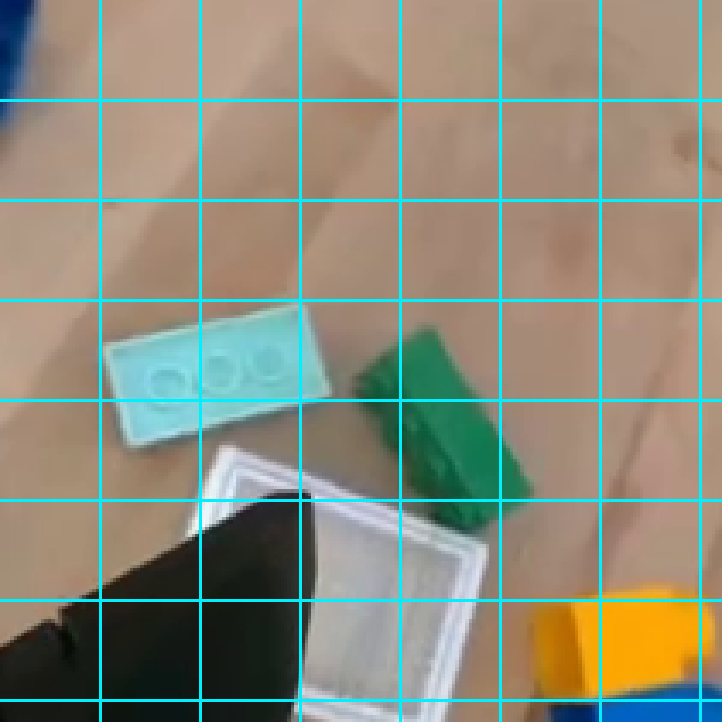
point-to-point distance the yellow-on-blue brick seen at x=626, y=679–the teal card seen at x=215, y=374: 0.159 m.
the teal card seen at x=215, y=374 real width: 0.033 m.
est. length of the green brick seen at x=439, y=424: 0.064 m.
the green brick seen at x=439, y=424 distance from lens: 0.320 m.
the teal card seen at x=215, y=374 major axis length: 0.064 m.
